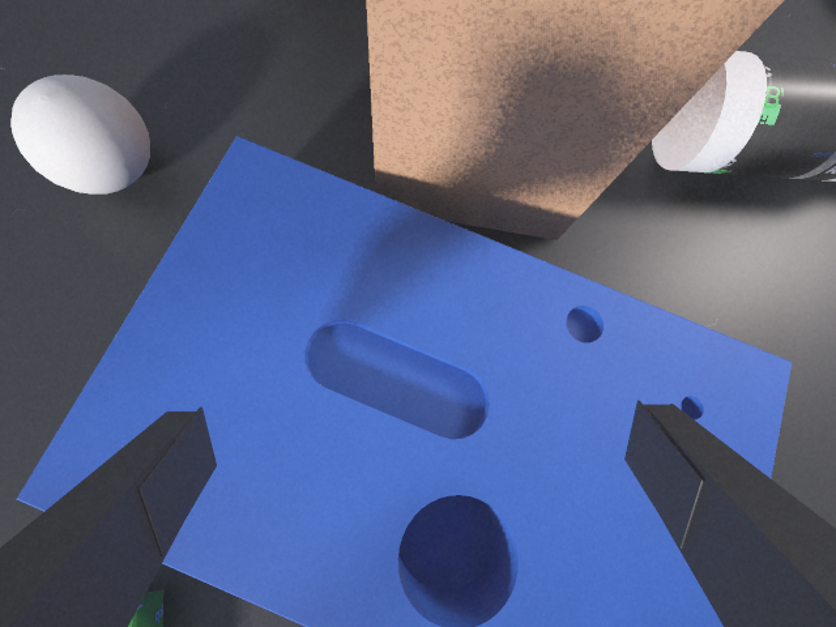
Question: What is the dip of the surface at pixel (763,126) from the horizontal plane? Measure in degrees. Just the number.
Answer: 47

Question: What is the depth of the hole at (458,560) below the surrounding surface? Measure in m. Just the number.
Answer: 0.028

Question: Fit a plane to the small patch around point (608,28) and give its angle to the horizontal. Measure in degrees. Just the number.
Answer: 90

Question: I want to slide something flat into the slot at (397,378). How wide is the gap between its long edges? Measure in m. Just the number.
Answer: 0.021

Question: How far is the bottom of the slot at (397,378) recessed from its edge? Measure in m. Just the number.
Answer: 0.005

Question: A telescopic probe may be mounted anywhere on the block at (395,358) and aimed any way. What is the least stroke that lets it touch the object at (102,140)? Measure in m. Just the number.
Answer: 0.037

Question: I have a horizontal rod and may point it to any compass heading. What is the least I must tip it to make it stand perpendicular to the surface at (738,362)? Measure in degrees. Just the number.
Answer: 90

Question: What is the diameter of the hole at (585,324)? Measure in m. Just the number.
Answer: 0.012

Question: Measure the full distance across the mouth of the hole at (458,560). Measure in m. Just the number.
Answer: 0.033

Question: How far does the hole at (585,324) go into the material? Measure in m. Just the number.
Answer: 0.005

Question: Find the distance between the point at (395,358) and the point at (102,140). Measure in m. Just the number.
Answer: 0.123

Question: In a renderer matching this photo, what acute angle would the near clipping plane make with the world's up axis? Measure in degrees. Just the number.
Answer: 76

